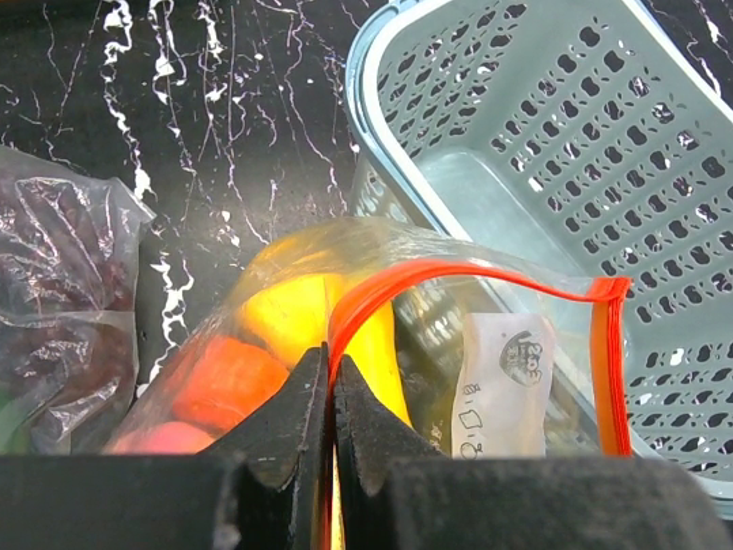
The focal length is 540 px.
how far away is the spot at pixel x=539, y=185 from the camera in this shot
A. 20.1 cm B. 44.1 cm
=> B.
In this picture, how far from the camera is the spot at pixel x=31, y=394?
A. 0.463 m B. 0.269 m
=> B.
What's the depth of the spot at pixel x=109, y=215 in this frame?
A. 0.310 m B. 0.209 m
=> A.
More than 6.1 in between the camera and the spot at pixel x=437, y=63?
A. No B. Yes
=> B.
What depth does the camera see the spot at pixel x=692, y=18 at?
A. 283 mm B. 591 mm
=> B.
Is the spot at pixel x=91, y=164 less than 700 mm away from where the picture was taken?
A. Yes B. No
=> A.
